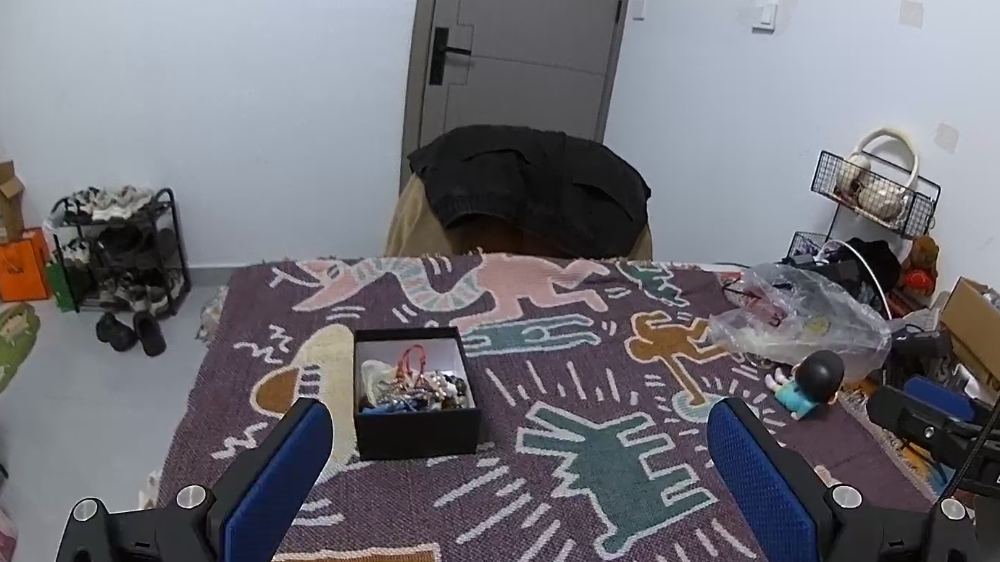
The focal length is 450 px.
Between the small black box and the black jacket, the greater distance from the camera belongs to the black jacket.
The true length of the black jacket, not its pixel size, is 19.3 in.
